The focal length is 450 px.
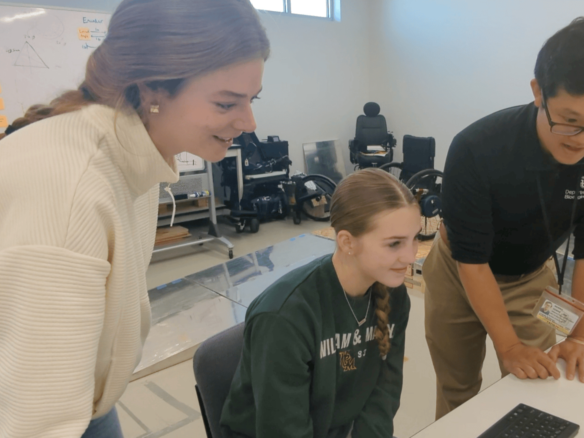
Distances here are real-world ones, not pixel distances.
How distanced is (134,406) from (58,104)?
1671 millimetres

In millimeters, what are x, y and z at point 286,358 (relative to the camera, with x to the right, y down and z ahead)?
(-9, 282, 912)

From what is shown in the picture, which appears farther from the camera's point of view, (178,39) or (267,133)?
(267,133)

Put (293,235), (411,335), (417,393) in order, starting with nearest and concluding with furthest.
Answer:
(417,393) → (411,335) → (293,235)

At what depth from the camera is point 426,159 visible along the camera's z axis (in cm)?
466

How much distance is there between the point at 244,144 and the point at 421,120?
2664 millimetres

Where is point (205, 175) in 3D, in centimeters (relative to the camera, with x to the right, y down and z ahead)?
(-82, -41, 439)

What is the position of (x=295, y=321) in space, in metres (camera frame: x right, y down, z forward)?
(0.01, 0.21, 0.92)

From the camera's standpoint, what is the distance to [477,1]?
5112mm

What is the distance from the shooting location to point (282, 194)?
4.99 metres

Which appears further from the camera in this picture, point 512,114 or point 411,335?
point 411,335

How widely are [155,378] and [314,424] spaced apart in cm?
145

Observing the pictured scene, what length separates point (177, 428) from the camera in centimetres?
188

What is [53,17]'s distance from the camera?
3.15 metres

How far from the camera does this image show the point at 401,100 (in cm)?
617

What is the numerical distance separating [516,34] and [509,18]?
0.66ft

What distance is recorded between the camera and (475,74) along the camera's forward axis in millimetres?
5262

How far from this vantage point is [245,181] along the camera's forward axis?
4.73m

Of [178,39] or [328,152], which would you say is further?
[328,152]

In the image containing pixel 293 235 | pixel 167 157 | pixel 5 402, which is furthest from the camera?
pixel 293 235

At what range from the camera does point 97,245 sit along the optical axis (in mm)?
597

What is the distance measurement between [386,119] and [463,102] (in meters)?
1.26

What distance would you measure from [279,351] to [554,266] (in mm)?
1054
